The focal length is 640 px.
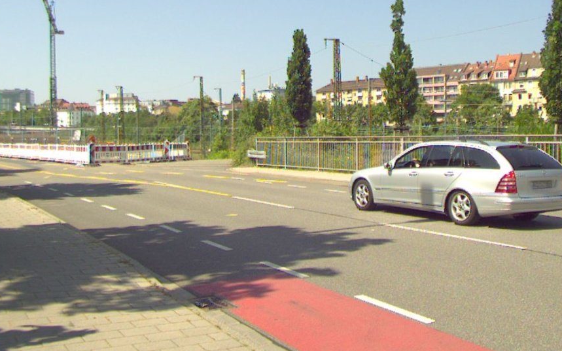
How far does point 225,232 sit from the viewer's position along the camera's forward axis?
9.46m

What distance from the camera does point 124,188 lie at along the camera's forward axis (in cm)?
1660

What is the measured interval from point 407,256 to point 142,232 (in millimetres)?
4231

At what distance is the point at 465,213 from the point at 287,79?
19.7m

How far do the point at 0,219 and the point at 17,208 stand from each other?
1.59 metres

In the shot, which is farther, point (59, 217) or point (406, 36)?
point (406, 36)

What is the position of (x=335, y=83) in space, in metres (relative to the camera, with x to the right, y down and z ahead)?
(5.10, -8.25, 60.03)

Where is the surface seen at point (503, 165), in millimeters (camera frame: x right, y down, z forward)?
(3440, -163, 9982)

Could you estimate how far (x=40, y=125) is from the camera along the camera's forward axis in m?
43.9

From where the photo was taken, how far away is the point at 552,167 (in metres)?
9.88

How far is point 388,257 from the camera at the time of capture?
7.96 metres

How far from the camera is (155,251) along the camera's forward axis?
324 inches

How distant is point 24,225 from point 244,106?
41.5 metres

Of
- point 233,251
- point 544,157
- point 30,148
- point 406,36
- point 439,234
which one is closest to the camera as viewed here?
point 233,251

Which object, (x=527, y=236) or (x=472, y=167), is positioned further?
(x=472, y=167)

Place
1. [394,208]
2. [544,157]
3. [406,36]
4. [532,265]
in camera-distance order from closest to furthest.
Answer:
[532,265]
[544,157]
[394,208]
[406,36]

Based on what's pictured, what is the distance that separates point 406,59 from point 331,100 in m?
36.6

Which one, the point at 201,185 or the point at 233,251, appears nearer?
the point at 233,251

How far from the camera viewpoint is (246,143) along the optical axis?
2984 centimetres

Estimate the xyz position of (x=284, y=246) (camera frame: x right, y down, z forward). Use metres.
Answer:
(0.04, 0.87, 8.21)

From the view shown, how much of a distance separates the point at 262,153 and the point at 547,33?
14.5 metres

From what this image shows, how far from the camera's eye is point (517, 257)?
7255 mm

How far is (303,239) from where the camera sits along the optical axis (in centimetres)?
878
